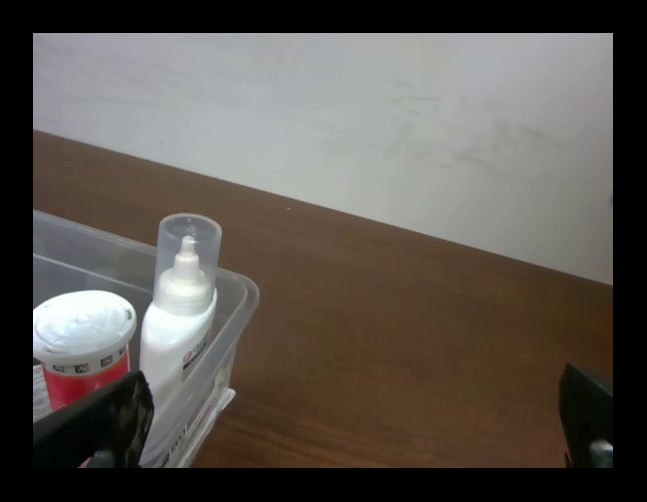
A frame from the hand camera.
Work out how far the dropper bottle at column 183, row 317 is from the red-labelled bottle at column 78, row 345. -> approx. 6.3 cm
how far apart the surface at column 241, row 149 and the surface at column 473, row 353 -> approx. 44.2 cm
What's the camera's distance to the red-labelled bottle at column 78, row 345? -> approx. 13.1 cm
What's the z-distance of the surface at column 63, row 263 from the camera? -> approx. 27.4 cm
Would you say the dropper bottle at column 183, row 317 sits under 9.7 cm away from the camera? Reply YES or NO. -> NO
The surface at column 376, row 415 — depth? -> approx. 30.3 cm
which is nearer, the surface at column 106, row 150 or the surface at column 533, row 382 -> the surface at column 533, row 382
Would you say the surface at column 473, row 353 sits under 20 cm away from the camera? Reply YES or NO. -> NO
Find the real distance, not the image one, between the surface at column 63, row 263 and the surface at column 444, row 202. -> approx. 48.8 cm
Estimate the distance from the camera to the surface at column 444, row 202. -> approx. 59.1 cm
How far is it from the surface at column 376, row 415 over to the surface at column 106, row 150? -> approx. 58.7 cm
